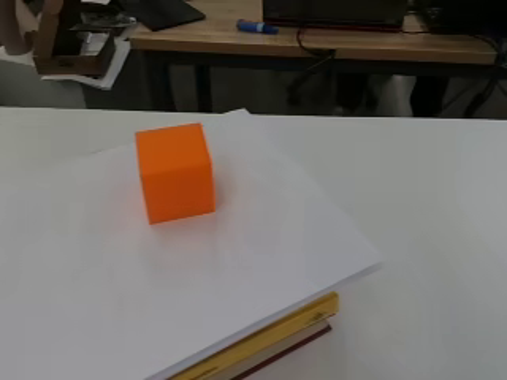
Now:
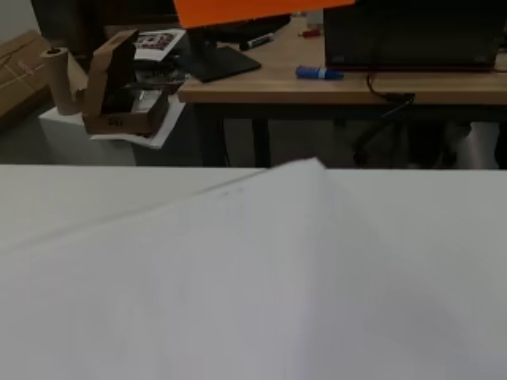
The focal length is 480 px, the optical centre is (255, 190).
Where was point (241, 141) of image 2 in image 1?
[184, 83]
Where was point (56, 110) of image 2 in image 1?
[3, 49]
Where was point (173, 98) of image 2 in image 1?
[119, 41]
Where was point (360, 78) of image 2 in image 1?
[291, 33]
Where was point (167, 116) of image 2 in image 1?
[114, 58]
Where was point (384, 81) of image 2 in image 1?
[311, 37]
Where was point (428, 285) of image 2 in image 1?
[324, 196]
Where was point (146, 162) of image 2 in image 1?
[96, 104]
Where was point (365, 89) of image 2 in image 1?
[295, 44]
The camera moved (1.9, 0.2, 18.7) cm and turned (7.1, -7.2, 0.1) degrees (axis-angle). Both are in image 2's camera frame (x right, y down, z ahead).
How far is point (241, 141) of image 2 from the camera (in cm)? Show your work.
Same point in image 1: (184, 83)
Lens distortion: small
With the camera's turn undone = (184, 83) rotated by (-7.1, 7.2, -0.1) degrees = (246, 145)
Parallax in x = 246 - 241 = 5 px, too small to triangulate
Estimated depth ~ 228.0 cm
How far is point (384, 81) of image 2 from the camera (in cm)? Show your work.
Same point in image 1: (311, 37)
Lens distortion: small
With the camera's turn undone = (311, 37) rotated by (-7.1, 7.2, -0.1) degrees = (370, 98)
Parallax in y = 98 - 81 = 17 px
Pixels from centre = 98 - 190 = -92 px
Depth = (focal length * move down - pixels from centre * move ahead) / parallax = (480 * 0.2 - (-92) * 18.7) / 17 = (96 - (-1720.4)) / 17 = 1816.4 / 17 = 106.8 cm
